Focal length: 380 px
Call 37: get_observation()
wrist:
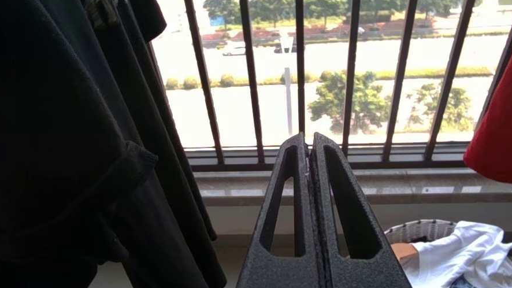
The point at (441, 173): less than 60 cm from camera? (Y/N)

N.

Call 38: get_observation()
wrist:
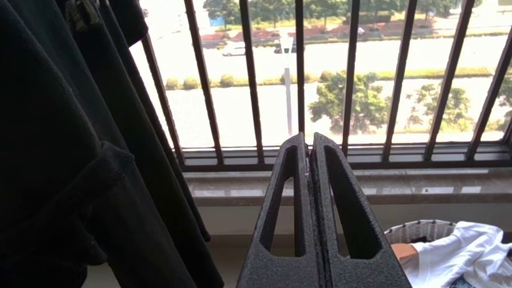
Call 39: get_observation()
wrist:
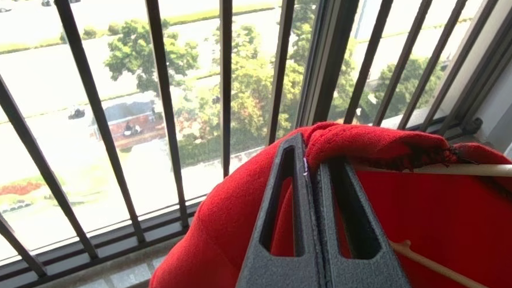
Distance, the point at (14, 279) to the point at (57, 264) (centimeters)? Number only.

10.2

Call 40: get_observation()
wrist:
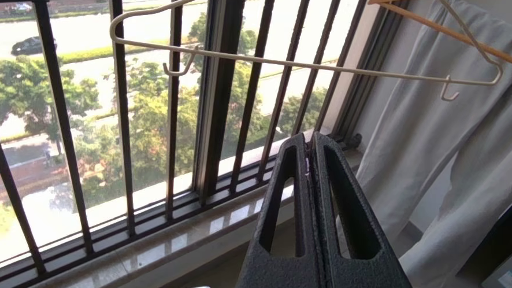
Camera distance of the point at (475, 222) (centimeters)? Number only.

86.3

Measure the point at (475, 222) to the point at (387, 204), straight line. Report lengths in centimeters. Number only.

23.2

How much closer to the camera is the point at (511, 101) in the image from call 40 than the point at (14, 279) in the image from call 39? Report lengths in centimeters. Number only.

22.6

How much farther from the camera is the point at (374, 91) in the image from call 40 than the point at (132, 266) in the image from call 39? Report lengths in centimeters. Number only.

63.3

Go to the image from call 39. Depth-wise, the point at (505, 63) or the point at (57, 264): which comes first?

point at (57, 264)

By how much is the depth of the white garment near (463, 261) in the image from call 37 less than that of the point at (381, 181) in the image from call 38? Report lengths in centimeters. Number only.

34.0

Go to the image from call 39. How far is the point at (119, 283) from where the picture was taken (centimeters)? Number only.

108.1

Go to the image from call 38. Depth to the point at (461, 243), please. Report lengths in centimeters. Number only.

88.6

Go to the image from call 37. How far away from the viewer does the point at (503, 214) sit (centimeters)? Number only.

117.9

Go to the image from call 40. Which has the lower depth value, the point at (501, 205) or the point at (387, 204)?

point at (501, 205)

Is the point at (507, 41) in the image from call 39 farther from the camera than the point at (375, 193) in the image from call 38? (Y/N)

Y.

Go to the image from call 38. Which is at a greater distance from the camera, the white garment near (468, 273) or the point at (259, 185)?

point at (259, 185)

